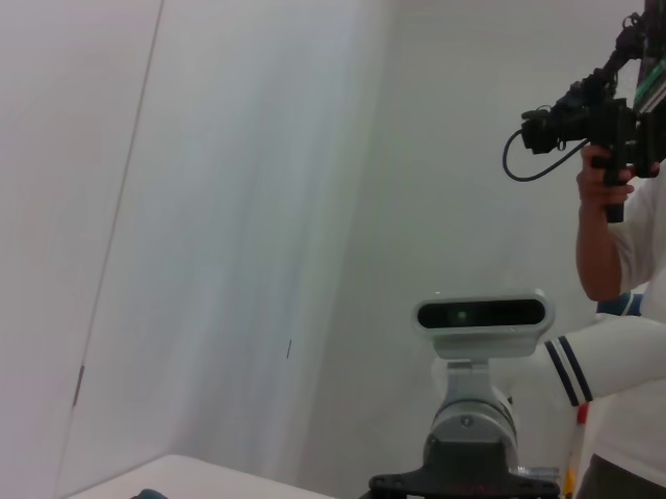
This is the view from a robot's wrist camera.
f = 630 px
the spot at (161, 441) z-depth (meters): 0.9
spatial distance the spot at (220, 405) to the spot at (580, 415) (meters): 1.0
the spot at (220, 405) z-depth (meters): 1.0
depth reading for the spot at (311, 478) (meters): 1.6
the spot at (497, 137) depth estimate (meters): 1.5
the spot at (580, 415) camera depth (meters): 1.6
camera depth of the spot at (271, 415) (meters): 1.3
